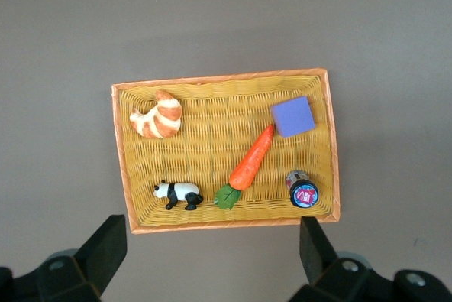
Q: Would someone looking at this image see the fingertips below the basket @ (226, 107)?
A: Yes
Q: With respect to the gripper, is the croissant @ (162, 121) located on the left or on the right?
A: Left
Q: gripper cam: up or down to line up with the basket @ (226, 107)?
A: Up
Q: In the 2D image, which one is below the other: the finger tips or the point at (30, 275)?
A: The point at (30, 275)
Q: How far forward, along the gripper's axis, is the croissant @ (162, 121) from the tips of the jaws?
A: 39.5 cm
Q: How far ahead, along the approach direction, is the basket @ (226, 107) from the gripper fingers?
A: 44.1 cm
